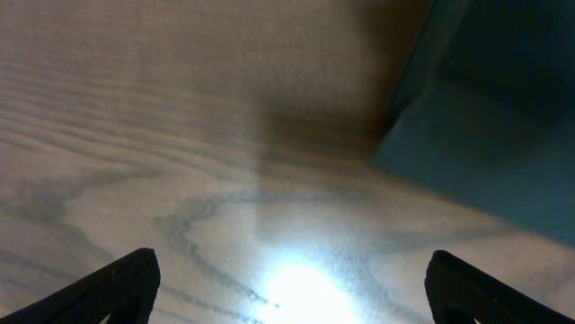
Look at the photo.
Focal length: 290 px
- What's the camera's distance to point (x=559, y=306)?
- 15.7 cm.
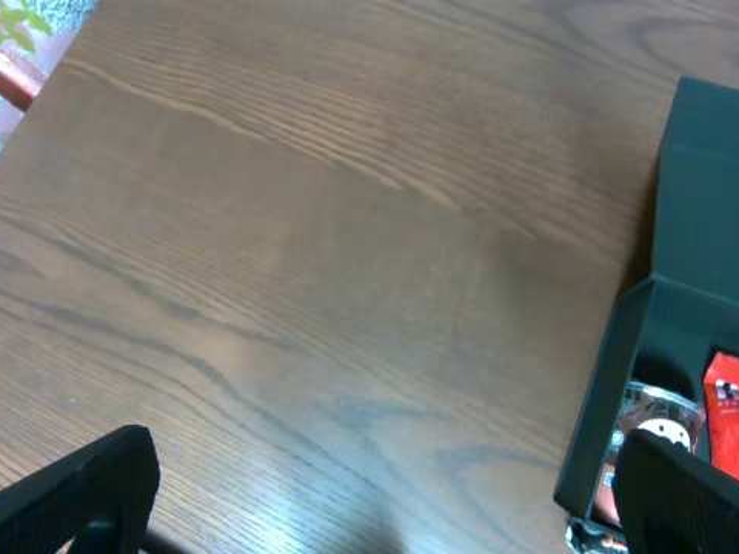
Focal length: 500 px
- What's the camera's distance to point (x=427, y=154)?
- 50.1 cm.
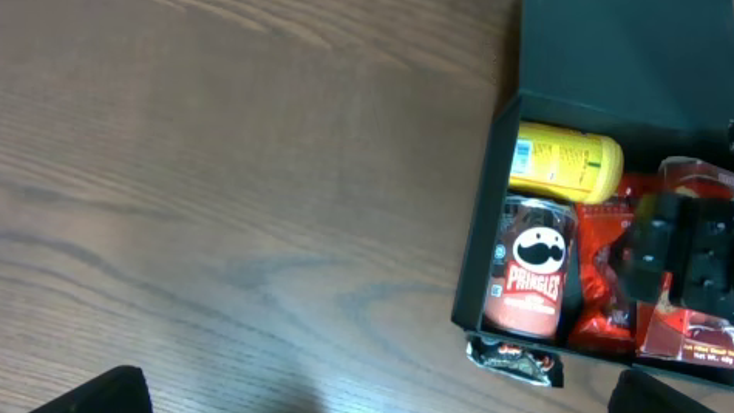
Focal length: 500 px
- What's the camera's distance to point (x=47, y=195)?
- 44.4 cm.
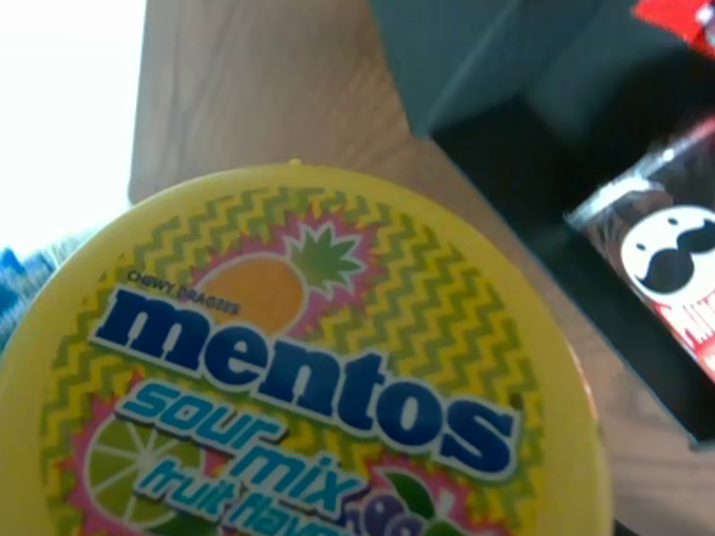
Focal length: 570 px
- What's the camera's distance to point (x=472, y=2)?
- 23.8 cm.
